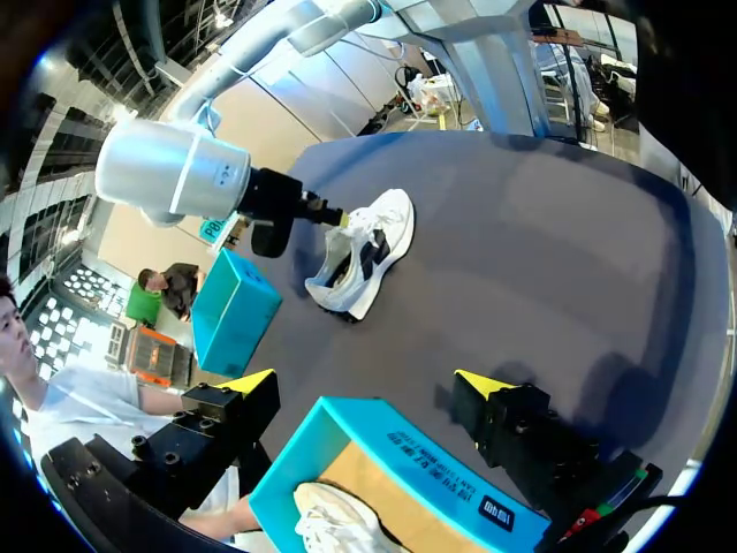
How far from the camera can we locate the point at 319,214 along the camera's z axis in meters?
0.33

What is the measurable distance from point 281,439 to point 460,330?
0.46 meters

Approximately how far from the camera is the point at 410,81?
2033 mm

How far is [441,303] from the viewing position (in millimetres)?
388

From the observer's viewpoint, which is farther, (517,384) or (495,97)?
(495,97)

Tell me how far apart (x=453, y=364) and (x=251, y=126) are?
7.739 ft

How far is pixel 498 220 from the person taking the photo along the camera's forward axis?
382 millimetres

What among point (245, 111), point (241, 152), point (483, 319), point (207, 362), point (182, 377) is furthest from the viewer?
point (182, 377)

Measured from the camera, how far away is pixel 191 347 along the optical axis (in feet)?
9.91

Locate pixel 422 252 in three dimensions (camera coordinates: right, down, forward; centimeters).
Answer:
(10.6, -5.6, 45.3)

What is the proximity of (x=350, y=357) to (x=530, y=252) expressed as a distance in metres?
0.37

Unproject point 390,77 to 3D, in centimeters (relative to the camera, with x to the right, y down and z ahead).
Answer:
(29.8, -247.3, 215.9)

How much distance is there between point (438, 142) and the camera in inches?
21.94

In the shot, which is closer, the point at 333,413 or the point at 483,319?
the point at 333,413

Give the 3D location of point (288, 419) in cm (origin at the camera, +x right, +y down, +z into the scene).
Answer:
(-17.6, 31.1, 46.9)

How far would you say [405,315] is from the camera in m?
0.42

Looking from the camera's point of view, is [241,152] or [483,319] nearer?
[241,152]

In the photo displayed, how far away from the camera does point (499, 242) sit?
367 millimetres

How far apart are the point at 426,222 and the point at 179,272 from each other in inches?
86.01

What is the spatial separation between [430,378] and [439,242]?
0.24 m

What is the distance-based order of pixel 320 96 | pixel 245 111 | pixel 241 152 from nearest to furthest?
pixel 241 152
pixel 245 111
pixel 320 96

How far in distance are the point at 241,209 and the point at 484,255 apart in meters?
0.37

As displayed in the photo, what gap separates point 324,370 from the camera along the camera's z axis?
1.544 ft
